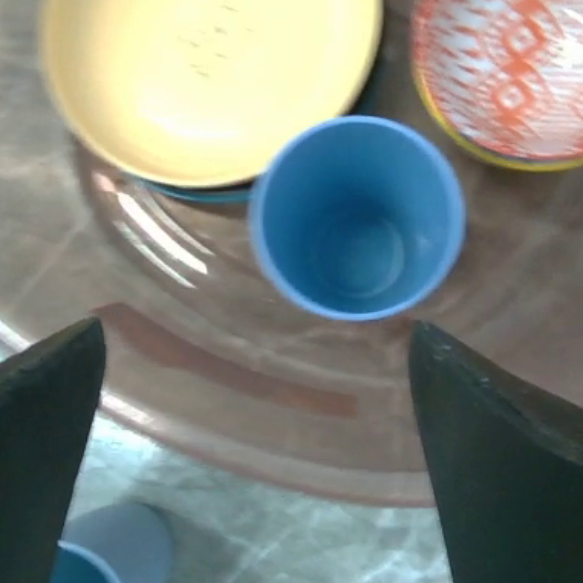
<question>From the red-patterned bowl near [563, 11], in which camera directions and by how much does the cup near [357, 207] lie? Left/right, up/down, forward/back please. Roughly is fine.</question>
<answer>left by 94 mm, then down by 92 mm, then forward by 76 mm</answer>
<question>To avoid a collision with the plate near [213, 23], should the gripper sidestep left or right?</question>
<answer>right</answer>
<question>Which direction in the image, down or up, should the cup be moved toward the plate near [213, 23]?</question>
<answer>up</answer>
